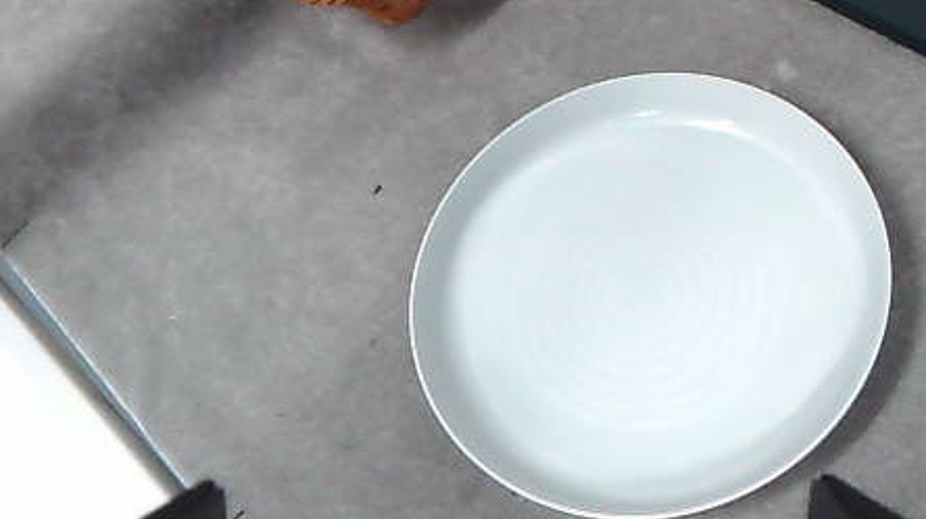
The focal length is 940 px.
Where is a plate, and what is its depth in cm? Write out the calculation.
Position in the image: (651, 297)
Endpoints: (480, 467), (819, 128)
Size in pixels = √((819 − 480)² + (467 − 128)²) = 479 px
Real size ≈ 18.4 cm
Distance = focal length × real size / size in pixels = 940 × 18.4 / 479 = 36.1 cm
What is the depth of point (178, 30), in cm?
53.3
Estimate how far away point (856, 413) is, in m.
0.333
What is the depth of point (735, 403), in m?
0.345
